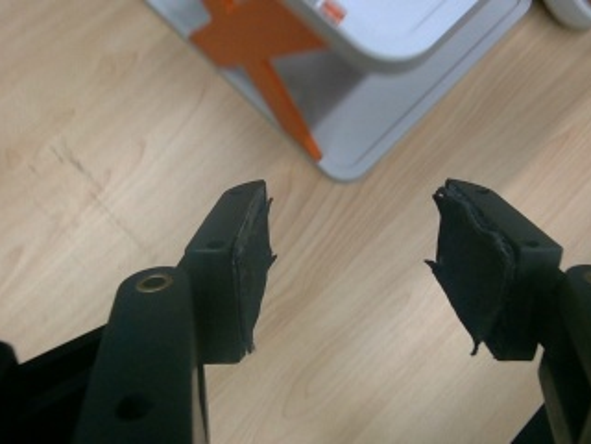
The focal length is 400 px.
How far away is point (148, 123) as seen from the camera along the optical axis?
1.071 feet

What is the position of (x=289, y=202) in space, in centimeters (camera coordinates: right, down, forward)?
(-0.4, -1.5, 31.2)

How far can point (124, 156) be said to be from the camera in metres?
0.32

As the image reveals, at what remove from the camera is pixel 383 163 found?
31.5 centimetres

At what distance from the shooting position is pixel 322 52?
1.063 feet

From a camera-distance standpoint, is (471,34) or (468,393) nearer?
(468,393)

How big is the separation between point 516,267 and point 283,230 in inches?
9.41

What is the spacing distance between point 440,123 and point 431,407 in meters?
0.22

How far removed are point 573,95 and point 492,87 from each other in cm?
7.1

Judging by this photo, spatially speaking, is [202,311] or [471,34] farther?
[471,34]

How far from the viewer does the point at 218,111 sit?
1.070 feet

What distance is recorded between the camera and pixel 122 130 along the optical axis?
326 millimetres

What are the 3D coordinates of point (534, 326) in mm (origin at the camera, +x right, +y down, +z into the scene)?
(49, 22, 79)

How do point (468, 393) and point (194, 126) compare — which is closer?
point (468, 393)

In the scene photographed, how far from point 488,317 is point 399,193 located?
0.23 metres

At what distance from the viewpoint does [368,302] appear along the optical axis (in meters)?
0.30

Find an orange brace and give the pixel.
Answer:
[261, 56]

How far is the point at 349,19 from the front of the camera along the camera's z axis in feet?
0.48
